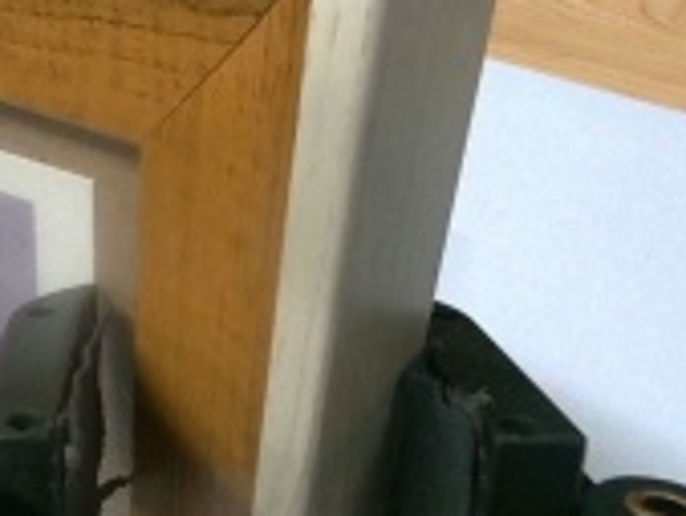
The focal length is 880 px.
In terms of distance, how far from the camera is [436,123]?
0.263 ft

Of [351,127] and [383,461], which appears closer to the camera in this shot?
[351,127]

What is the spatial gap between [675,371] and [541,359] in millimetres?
32

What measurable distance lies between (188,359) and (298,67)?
0.032 m

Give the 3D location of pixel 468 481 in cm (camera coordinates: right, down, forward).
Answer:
(1.0, 1.9, 7.8)

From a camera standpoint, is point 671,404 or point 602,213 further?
point 602,213

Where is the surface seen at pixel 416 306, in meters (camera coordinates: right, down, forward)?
(0.007, 0.005, 0.089)

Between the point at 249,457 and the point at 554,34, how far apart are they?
0.349 meters

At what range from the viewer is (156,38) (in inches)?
3.14

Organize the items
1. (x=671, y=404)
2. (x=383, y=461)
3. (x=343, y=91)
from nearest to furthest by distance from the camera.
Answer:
(x=343, y=91)
(x=383, y=461)
(x=671, y=404)

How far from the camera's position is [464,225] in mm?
299

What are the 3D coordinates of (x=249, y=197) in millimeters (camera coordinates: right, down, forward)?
(-8, -5, 77)

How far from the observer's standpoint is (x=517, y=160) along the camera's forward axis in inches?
12.55

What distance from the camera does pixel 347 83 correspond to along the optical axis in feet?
0.224

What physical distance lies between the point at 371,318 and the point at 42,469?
32 millimetres

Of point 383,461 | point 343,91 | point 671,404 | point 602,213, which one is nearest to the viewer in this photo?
point 343,91

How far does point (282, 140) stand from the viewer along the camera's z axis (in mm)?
73

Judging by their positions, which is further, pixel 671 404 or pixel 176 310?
pixel 671 404

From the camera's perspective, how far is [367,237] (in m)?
0.075

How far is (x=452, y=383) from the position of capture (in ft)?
0.281

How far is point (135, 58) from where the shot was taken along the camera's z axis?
8.2cm

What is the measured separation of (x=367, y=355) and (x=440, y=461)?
0.012 meters
